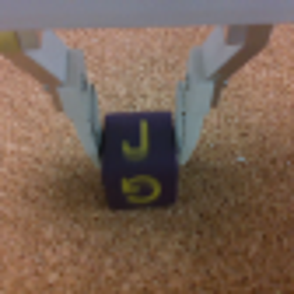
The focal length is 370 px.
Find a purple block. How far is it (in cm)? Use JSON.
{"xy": [141, 162], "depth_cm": 16.4}
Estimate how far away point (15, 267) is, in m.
0.167
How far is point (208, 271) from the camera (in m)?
0.164
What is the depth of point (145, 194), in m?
0.176
